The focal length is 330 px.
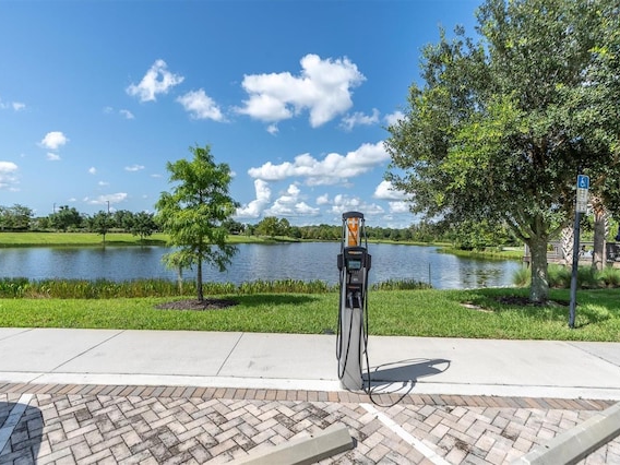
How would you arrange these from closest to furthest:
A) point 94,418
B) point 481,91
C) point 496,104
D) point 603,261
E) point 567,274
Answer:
point 94,418, point 496,104, point 481,91, point 567,274, point 603,261

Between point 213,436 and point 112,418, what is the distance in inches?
36.1

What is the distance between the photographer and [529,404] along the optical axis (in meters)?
3.17

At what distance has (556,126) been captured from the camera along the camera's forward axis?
19.2 ft

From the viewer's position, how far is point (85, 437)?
2.50 metres

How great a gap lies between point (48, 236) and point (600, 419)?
61.4 metres

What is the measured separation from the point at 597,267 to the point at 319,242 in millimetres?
56640

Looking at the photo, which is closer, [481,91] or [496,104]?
[496,104]

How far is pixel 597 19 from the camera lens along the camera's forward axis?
19.7 ft

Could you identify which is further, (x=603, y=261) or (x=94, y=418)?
(x=603, y=261)

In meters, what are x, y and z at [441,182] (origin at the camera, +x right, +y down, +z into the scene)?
(2.60, -0.98, 6.66)

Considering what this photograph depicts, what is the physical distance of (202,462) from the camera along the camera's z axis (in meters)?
2.27

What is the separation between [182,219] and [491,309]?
6757 millimetres

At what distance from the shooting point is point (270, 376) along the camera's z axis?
3.60 m

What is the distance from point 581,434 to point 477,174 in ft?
14.3

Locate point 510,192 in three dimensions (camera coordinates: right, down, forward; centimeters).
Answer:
(384, -77, 650)

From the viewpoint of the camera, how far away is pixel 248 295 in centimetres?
901

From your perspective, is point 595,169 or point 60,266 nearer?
point 595,169

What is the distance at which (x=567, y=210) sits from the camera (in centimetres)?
723

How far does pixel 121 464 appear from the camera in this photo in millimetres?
2224

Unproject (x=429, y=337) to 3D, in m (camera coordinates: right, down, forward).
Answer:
(1.83, 1.61, 5.15)

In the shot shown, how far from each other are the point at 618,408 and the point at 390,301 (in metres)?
5.04

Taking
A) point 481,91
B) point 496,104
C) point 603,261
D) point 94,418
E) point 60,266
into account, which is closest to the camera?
point 94,418
